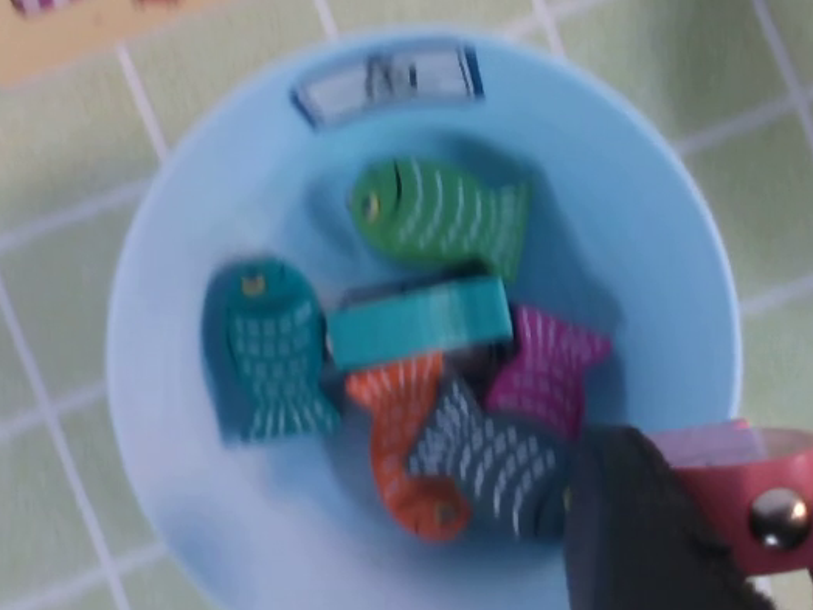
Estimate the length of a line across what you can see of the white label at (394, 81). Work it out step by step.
Actual span ≈ 3.7 cm
Endpoints: (294, 100), (477, 66)
Span in pixels = √((477 − 294)² + (100 − 66)²) = 186 px
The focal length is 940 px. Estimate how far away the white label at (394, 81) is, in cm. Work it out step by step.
Distance = focal length × actual span / span in pixels = 940 × 3.7 / 186 = 18.7 cm
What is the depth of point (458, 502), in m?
0.21
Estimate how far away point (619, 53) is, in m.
0.23
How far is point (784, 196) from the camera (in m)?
0.22
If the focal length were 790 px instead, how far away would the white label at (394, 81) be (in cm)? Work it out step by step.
Distance = focal length × actual span / span in pixels = 790 × 3.7 / 186 = 15.7 cm
